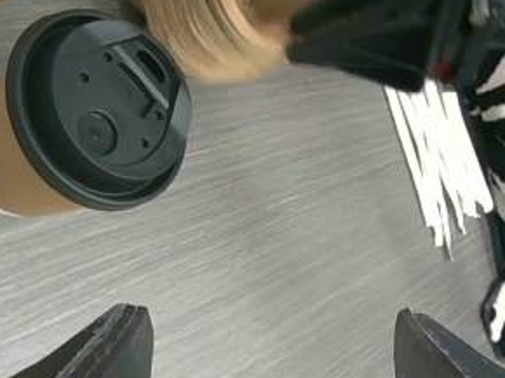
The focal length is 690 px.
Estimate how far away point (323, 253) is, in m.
0.544
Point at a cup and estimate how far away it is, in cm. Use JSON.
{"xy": [84, 122], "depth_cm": 28.2}
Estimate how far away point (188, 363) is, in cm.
42.6
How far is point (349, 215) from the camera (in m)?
0.580
